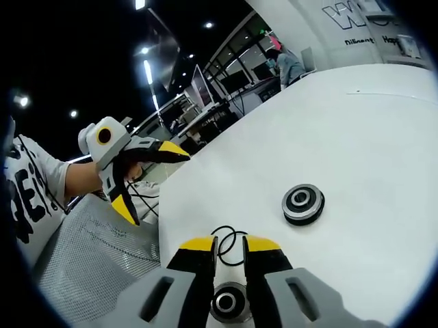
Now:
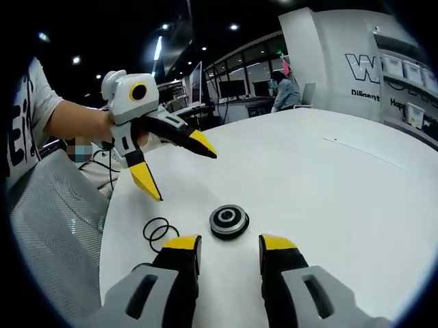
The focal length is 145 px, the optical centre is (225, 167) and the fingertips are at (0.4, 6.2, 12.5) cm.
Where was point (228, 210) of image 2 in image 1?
[301, 191]
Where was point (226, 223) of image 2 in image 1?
[301, 207]
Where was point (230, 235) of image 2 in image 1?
[307, 220]
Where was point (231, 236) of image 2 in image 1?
[308, 221]
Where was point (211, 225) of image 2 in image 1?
[285, 211]
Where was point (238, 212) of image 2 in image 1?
[312, 192]
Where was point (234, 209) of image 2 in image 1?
[307, 189]
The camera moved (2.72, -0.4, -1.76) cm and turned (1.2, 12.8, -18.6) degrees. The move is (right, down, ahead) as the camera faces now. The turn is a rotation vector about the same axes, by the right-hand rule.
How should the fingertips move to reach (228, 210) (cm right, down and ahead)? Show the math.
Match in image 1: (301, 191)
Lens distortion: too large to triangulate
Depth by eye ≈ 16.0 cm
Right of the camera ≈ 0.4 cm
Down from the camera ≈ 4.9 cm
Offset = (right, down, depth) - fingertips = (0.4, 4.9, 16.0) - (0.4, 6.2, 12.5) = (0.0, -1.3, 3.5) cm
Is that point where the fingertips would close? no
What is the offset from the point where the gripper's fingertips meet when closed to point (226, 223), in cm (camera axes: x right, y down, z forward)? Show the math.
Match in image 1: (301, 207)
Lens distortion: too large to triangulate
Depth by eye ≈ 14.5 cm
Right of the camera ≈ 0.0 cm
Down from the camera ≈ 5.9 cm
Offset = (right, down, depth) - fingertips = (0.0, 5.9, 14.5) - (0.4, 6.2, 12.5) = (-0.4, -0.3, 2.0) cm
Is that point where the fingertips would close? no
